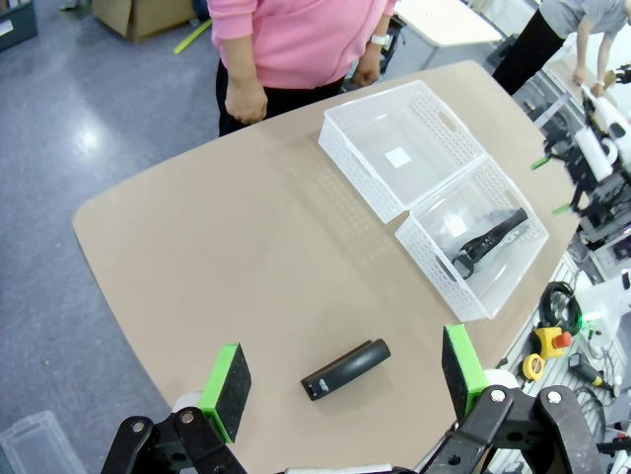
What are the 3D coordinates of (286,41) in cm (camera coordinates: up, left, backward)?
(40.5, 6.1, -64.5)

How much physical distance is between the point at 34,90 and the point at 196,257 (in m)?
1.965

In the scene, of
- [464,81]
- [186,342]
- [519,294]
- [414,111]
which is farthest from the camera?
[464,81]

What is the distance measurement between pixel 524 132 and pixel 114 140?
170.8 centimetres

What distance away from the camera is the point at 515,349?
747 mm

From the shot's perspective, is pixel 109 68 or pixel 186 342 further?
pixel 109 68

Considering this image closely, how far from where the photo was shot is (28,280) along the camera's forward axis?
3.663 feet

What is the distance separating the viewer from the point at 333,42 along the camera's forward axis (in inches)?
26.72

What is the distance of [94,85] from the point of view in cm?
158.3

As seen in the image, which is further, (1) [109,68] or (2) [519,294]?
(1) [109,68]

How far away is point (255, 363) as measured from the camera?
0.445 m

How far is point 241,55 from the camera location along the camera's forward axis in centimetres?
61.3

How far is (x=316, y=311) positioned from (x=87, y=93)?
6.141ft

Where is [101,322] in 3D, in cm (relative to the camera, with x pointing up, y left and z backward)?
(-30.5, 82.3, -117.1)

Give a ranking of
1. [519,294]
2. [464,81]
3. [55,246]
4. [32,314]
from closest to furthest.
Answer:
1. [519,294]
2. [464,81]
3. [32,314]
4. [55,246]

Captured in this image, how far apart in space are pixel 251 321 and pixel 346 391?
6.41 inches

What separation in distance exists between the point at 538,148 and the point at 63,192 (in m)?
1.849

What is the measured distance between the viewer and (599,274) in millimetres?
2082

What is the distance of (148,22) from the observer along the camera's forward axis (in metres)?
1.710

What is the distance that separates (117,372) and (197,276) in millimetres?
971

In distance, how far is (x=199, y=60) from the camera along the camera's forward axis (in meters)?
1.867

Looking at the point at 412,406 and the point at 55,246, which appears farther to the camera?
the point at 55,246

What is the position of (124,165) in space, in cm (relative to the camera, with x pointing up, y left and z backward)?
(35.4, 88.3, -145.9)
